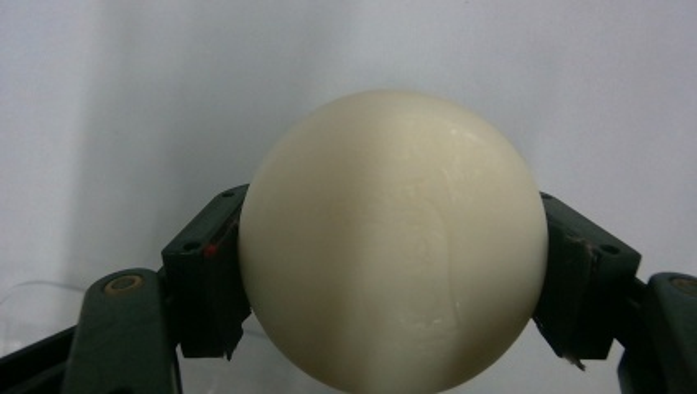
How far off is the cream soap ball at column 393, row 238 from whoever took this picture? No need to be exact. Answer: around 7cm
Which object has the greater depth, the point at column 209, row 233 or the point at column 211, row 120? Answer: the point at column 211, row 120
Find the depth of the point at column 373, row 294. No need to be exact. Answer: around 7cm
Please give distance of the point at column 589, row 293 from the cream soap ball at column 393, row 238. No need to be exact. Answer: around 4cm
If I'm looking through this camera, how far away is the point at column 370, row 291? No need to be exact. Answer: around 7cm
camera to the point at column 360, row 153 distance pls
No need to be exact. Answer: around 7cm
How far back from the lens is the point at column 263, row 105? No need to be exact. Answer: around 11cm
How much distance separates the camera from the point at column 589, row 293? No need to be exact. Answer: around 7cm
